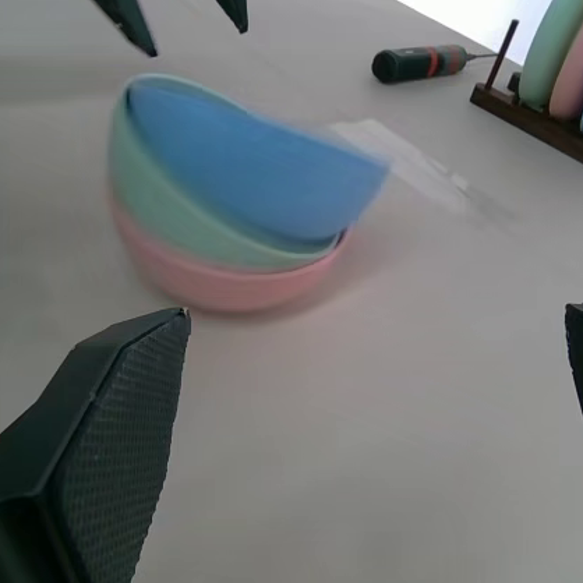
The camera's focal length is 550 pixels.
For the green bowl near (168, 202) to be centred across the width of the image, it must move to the right.
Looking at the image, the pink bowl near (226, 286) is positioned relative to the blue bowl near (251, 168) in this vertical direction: down.
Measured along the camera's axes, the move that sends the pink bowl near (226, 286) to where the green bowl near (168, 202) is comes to 2.2 cm left, 4.0 cm up and 2.6 cm back.
